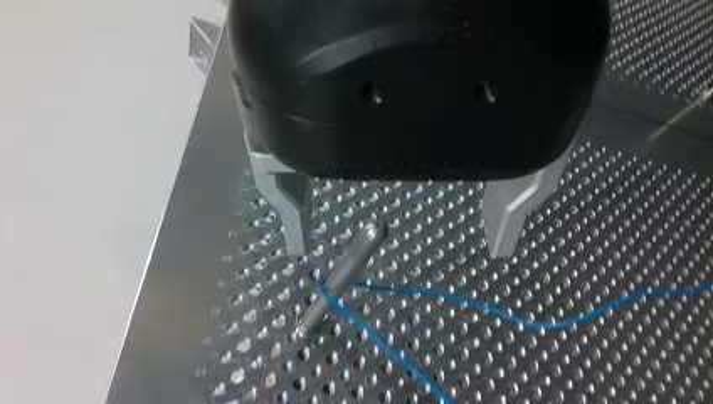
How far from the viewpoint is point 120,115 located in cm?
40.0

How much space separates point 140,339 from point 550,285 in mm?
323

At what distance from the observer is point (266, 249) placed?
375 mm

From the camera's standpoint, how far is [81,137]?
379mm

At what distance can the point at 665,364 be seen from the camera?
43.7cm

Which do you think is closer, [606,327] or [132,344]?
[132,344]

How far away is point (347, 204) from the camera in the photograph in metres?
0.414

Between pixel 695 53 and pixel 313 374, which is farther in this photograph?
pixel 695 53

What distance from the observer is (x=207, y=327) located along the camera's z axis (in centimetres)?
33.8

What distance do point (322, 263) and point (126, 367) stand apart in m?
0.145

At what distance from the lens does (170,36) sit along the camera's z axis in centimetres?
46.7

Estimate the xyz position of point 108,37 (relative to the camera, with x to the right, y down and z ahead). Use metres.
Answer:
(-0.218, -0.154, 0.440)

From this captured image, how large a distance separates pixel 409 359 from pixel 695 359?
273 mm

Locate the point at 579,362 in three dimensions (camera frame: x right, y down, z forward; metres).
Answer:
(0.174, 0.116, 0.412)

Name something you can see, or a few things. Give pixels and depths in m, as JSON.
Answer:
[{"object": "plain post", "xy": [340, 276], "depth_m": 0.269}]

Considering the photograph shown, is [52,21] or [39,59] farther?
[52,21]

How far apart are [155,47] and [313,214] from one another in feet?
0.697

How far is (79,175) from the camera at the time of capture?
36.4cm
